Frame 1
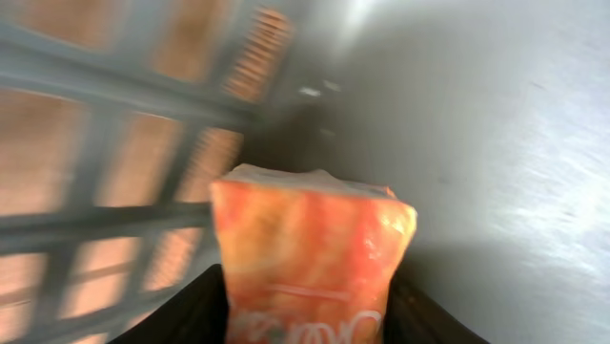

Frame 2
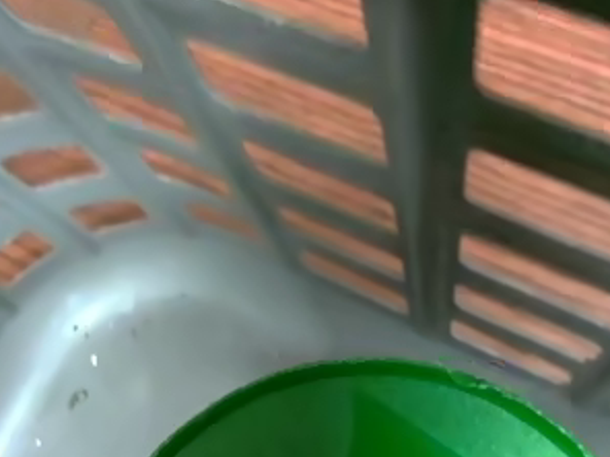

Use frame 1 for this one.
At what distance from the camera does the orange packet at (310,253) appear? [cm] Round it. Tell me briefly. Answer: From the lens, the orange packet at (310,253) is about 7cm away.
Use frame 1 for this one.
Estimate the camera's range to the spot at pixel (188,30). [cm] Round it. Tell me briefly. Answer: Seen from the camera, the spot at pixel (188,30) lies at a depth of 7cm.
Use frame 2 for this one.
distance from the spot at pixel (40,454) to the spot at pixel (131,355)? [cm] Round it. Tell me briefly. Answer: The distance from the spot at pixel (40,454) to the spot at pixel (131,355) is 3cm.
